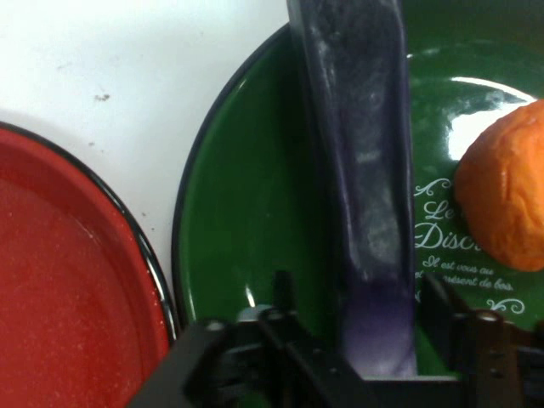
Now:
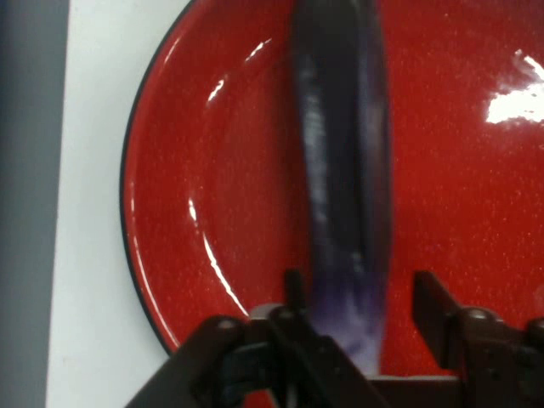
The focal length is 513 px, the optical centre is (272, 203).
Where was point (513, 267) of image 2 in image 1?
out of view
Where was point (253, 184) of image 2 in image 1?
out of view
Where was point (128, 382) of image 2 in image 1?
out of view
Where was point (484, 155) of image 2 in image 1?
[34, 362]
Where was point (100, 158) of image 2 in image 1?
out of view
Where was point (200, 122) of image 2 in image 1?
out of view
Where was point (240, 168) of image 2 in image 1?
out of view
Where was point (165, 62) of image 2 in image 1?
out of view
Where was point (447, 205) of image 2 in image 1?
out of view
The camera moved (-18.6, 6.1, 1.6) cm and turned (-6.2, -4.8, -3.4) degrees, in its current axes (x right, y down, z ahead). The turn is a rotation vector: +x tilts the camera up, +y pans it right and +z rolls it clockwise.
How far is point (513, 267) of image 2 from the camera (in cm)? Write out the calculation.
Same point in image 1: out of view, so can't triangulate
Estimated depth ~ 22.7 cm
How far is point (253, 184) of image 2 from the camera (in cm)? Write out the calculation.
Same point in image 1: out of view, so can't triangulate
Estimated depth ~ 25.2 cm
